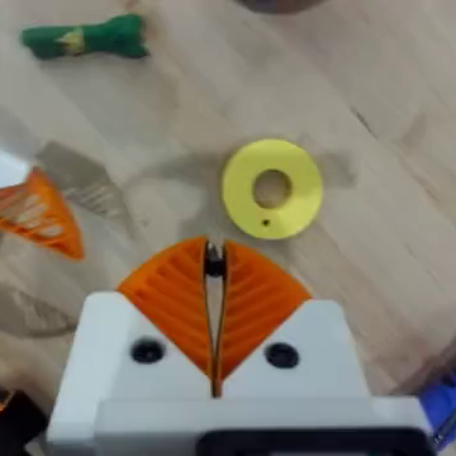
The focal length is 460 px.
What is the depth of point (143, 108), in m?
0.41
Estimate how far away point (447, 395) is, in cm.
41.7
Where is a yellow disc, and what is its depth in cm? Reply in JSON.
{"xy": [278, 222], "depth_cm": 41.2}
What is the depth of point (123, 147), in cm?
41.5
